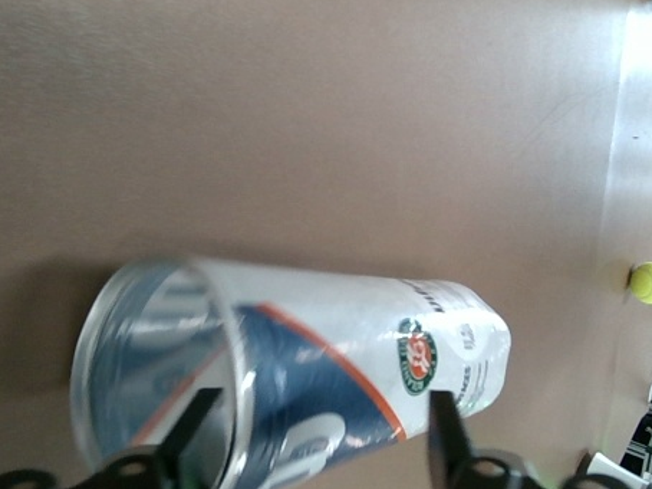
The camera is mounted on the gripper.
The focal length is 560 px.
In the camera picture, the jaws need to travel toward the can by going up.
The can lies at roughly 170 mm from the camera.
